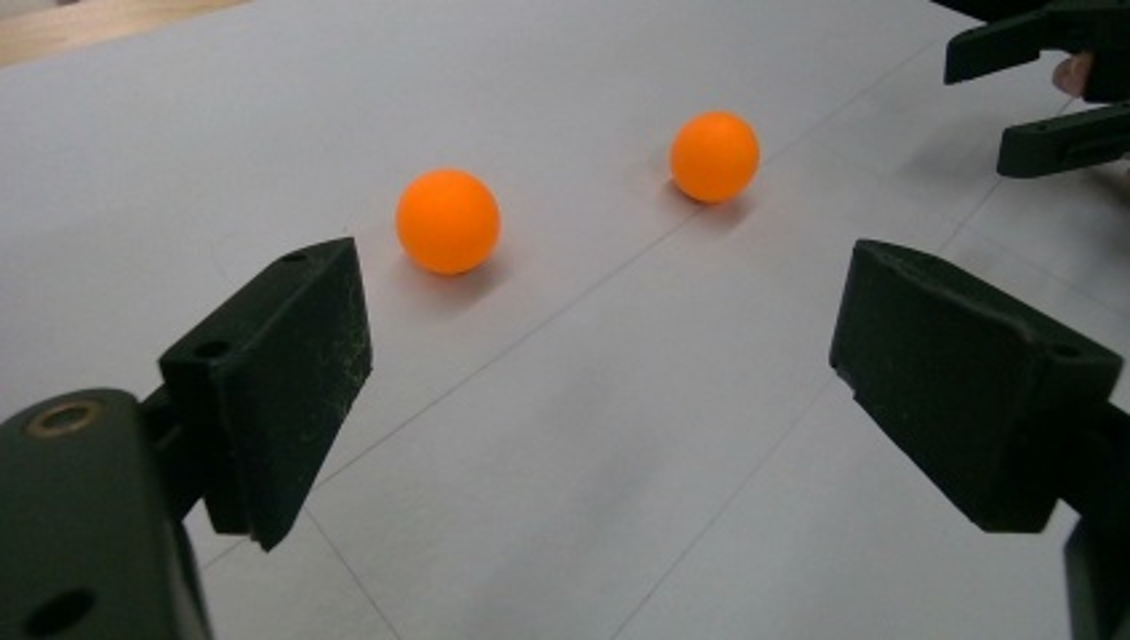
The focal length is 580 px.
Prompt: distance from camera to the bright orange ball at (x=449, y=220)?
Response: ~0.209 meters

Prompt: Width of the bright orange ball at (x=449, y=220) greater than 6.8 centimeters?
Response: No

